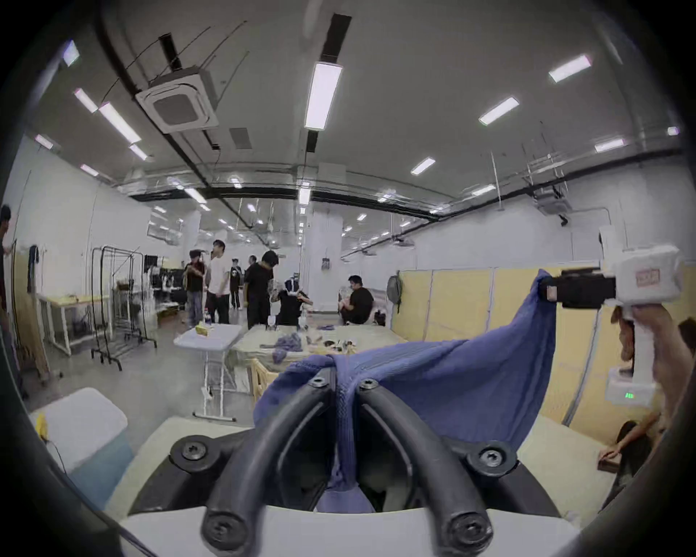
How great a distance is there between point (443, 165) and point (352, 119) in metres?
3.509

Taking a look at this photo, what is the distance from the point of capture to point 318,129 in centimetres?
252.2

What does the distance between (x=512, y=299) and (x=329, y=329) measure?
7.370 feet

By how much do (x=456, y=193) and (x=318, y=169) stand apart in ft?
19.561

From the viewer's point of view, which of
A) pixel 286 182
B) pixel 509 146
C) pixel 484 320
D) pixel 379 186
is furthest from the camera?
pixel 379 186

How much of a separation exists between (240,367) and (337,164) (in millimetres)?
7124

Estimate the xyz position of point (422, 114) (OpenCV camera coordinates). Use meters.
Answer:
(1.780, -3.969, 3.696)

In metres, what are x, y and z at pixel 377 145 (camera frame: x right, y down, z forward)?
(0.909, -4.089, 5.432)

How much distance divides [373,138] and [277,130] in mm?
2754

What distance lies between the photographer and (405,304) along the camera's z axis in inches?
123.28

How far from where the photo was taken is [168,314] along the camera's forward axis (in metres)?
3.776

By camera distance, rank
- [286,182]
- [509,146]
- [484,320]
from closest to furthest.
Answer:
[484,320] < [509,146] < [286,182]

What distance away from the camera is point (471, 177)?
6216 mm

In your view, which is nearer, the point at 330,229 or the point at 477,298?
the point at 477,298

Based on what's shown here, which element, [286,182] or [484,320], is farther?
[286,182]

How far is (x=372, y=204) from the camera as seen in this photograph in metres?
6.473

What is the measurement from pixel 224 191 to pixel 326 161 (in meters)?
3.632

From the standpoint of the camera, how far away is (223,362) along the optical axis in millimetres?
1537

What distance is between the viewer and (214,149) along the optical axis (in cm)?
507.8

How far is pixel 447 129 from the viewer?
13.300ft

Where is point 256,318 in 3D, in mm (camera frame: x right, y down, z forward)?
(-1339, 572, 2810)

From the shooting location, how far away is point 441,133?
14.010 feet
